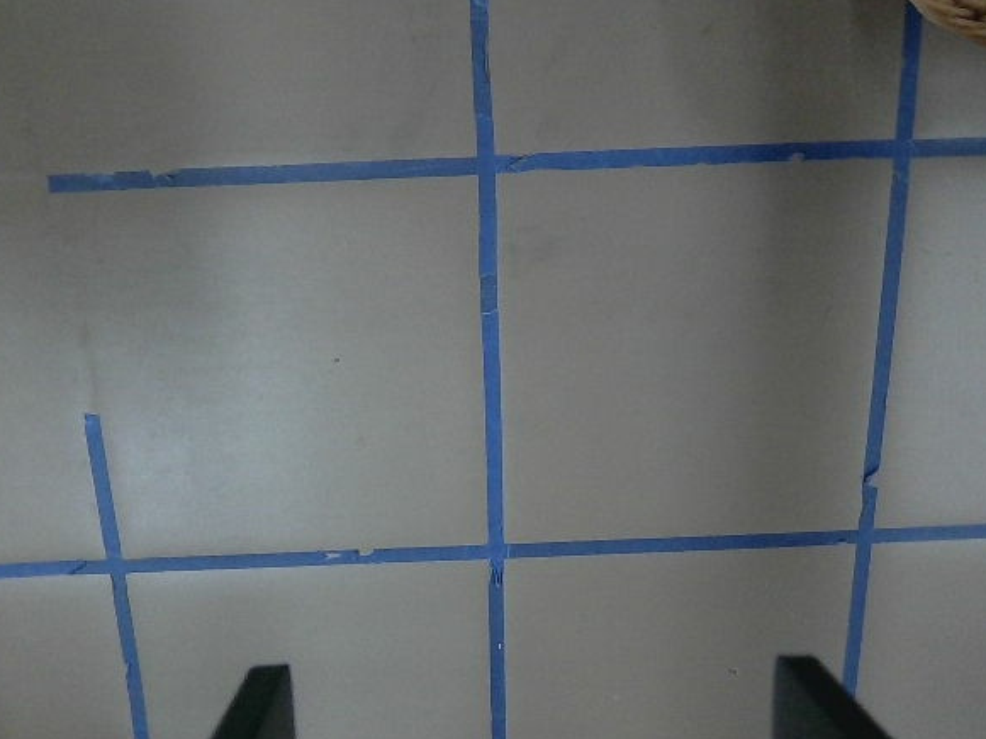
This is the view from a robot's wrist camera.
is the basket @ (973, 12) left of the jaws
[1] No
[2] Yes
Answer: [1]
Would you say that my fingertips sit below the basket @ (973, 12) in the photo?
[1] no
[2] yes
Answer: [2]
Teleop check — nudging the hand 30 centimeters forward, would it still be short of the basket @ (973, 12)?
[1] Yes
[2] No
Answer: [2]
